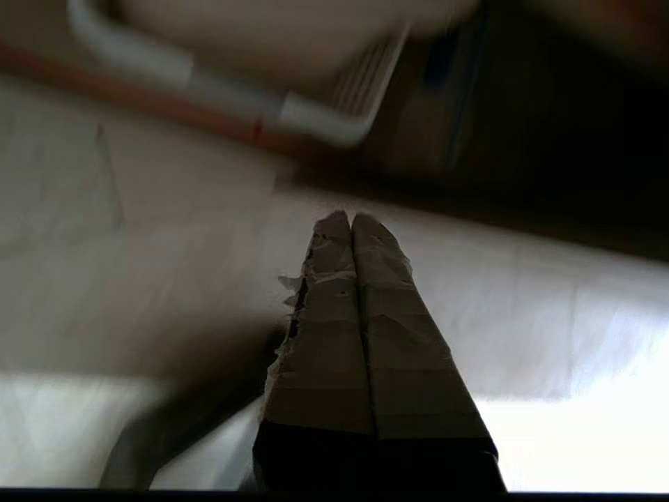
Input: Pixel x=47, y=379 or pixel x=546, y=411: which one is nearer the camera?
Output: Pixel x=47, y=379
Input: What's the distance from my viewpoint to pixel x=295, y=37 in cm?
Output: 33.9 cm
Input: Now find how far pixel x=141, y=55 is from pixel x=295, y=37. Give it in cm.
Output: 11.4 cm
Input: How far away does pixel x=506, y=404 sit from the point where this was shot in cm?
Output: 102.3 cm
